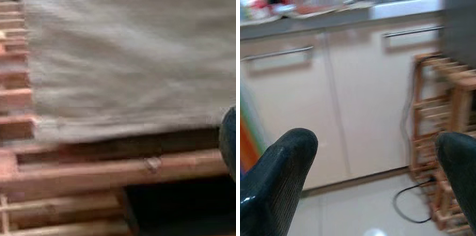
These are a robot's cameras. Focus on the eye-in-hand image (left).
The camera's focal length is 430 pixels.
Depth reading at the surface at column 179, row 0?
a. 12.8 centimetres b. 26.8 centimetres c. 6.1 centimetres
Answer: b
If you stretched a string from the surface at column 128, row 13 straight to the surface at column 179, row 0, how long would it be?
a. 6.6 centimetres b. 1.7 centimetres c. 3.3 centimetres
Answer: c
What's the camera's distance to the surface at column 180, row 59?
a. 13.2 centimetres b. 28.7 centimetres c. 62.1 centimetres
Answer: b
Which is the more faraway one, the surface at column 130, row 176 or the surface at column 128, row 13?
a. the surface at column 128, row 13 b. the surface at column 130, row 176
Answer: b
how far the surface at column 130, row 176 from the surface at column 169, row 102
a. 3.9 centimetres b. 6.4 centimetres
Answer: b
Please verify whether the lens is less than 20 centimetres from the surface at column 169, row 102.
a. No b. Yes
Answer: a
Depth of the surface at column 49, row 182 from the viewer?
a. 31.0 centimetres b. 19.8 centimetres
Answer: a
